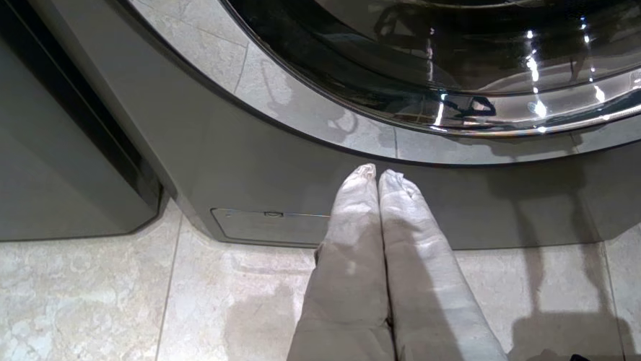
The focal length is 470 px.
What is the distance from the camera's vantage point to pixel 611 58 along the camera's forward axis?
353 millimetres

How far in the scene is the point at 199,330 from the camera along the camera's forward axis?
2.219ft

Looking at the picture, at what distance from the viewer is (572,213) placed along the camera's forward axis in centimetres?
58.5

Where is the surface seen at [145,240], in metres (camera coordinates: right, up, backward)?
(-0.269, -0.092, -0.736)

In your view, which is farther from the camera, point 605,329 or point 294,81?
point 605,329

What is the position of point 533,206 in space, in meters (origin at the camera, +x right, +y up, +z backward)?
(0.257, -0.032, -0.562)

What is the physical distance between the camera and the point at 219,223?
63.8 cm

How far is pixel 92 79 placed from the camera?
39.7cm

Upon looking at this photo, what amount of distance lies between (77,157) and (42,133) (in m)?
0.06

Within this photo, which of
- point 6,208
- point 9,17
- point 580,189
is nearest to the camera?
point 9,17

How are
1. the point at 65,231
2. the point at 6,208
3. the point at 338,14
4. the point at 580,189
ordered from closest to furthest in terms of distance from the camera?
the point at 338,14 < the point at 580,189 < the point at 6,208 < the point at 65,231

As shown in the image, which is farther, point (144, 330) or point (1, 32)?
point (144, 330)

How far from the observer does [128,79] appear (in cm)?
37.4

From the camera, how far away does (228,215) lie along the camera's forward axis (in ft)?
1.99

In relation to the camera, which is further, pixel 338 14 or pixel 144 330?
pixel 144 330

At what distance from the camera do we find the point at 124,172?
2.016ft

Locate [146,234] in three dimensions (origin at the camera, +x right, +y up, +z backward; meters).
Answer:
(-0.269, -0.084, -0.740)

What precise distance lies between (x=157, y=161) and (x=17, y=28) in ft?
0.54

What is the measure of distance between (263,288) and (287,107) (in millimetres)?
400

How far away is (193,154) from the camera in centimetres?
47.1

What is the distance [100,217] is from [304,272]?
0.970 feet

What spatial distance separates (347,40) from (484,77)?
0.12 meters

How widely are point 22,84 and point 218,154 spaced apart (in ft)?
0.58
